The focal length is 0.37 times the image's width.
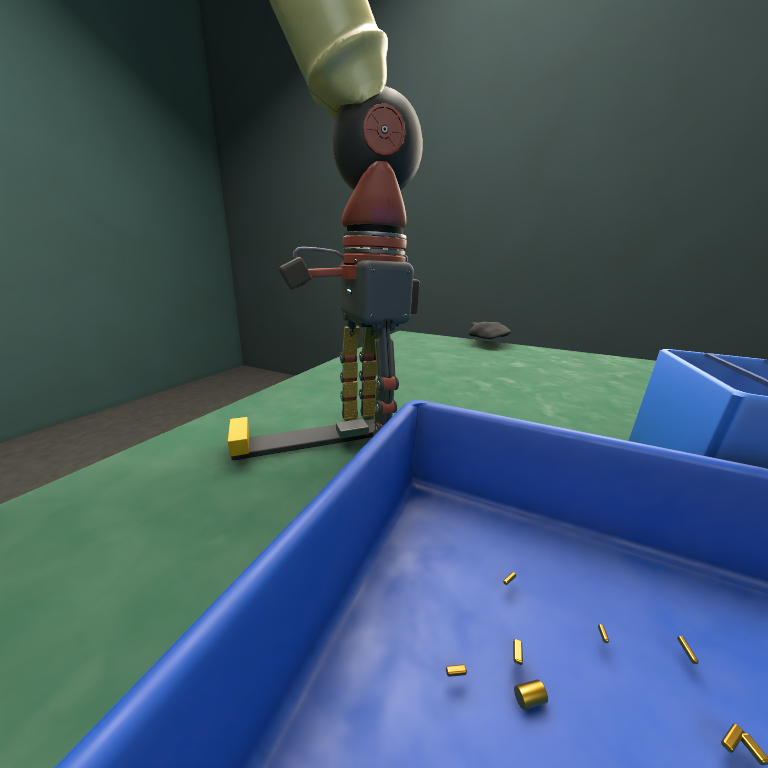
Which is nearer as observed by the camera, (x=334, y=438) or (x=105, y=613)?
(x=105, y=613)

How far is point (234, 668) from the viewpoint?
10.6 cm

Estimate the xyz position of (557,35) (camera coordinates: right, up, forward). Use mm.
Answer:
(811, 1629, 1479)

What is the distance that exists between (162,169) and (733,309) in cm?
335.1

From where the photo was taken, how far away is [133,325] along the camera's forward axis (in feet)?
6.818

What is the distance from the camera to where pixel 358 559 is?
198 mm

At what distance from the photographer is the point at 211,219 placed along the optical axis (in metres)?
2.445

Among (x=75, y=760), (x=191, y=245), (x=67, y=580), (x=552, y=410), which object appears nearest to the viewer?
(x=75, y=760)

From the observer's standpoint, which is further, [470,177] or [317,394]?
[470,177]

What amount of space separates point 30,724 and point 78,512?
155 mm

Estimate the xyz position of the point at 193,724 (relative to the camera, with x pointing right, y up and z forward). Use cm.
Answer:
(-5.6, -10.0, 9.3)

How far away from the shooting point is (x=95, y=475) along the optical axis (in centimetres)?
30.0

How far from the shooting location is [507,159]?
1.697 metres

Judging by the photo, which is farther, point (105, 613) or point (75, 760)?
point (105, 613)

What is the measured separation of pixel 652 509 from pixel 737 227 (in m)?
2.031

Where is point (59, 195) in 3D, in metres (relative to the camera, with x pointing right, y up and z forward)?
(-1.700, 0.987, 1.658)

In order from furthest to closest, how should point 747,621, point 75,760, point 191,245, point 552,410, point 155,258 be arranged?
point 191,245
point 155,258
point 552,410
point 747,621
point 75,760

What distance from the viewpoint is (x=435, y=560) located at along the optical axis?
0.213 meters

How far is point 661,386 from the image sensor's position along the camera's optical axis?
296 millimetres

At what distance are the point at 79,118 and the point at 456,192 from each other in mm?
2063

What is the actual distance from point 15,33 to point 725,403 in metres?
2.773

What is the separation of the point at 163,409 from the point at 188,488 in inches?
84.85

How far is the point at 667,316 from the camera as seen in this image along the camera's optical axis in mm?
1627
